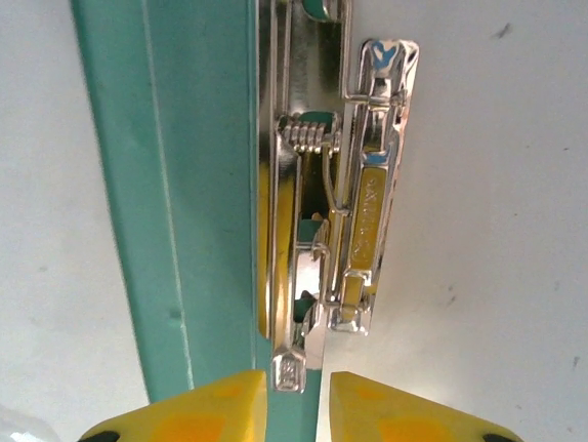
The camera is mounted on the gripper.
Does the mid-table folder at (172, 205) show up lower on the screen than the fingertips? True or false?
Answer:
False
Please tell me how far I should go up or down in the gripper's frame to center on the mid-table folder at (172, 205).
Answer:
40 mm up
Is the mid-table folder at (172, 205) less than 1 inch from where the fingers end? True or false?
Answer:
False
